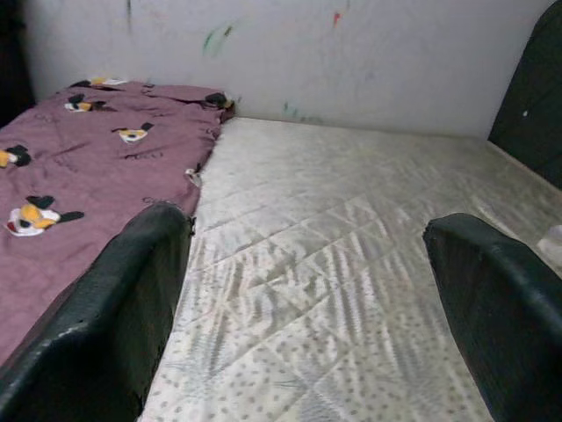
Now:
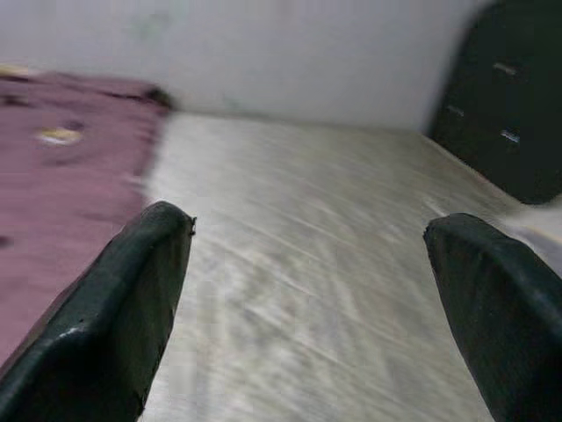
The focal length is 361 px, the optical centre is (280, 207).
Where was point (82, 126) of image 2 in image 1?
[154, 126]
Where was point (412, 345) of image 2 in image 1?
[428, 336]
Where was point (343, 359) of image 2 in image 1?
[352, 339]
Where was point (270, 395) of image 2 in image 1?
[275, 359]
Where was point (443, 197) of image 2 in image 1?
[498, 202]
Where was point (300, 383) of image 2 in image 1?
[305, 354]
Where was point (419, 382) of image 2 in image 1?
[427, 371]
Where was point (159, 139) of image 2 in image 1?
[216, 139]
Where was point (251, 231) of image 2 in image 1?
[286, 221]
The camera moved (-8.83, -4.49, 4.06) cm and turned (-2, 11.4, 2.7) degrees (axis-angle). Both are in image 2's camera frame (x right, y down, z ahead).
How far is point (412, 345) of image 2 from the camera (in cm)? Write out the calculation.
Match in image 1: (428, 336)
Lens distortion: small
Without the rotation = (428, 336) rotated by (2, -11.4, -2.7) degrees = (353, 310)
Disparity in x = 353 - 412 = -59 px
Pixels from centre = 353 - 280 = 73 px
Depth = (focal length * move right - pixels from centre * move ahead) / disparity = (361 * (-8.83) - 73 * 4.06) / (-59) = (-3187.63 - 296.38) / (-59) = -3484.01 / (-59) = 59.1 cm
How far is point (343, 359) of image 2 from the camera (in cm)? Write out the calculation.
Match in image 1: (352, 339)
Lens distortion: small
Without the rotation = (352, 339) rotated by (2, -11.4, -2.7) degrees = (284, 321)
Disparity in x = 284 - 343 = -59 px
Pixels from centre = 284 - 280 = 4 px
Depth = (focal length * move right - pixels from centre * move ahead) / disparity = (361 * (-8.83) - 4 * 4.06) / (-59) = (-3187.63 - 16.24) / (-59) = -3203.87 / (-59) = 54.3 cm
